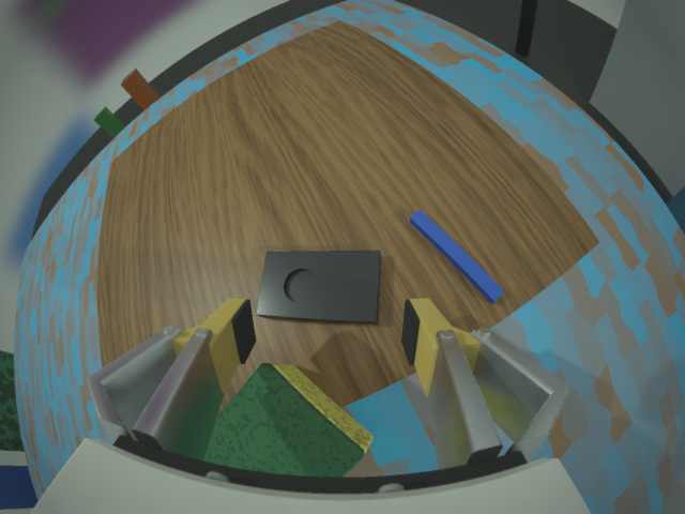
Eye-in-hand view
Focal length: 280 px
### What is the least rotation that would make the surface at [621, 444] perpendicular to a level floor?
90 degrees

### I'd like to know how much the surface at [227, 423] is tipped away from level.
0 degrees

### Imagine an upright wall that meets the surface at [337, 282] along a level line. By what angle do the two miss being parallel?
90 degrees

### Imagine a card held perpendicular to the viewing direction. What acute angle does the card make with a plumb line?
65 degrees

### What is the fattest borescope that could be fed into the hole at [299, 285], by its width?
2.1 cm

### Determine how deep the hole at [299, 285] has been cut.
0.3 cm

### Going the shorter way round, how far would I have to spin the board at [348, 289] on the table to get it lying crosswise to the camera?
5 degrees

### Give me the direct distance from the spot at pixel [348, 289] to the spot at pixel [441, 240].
6.1 cm

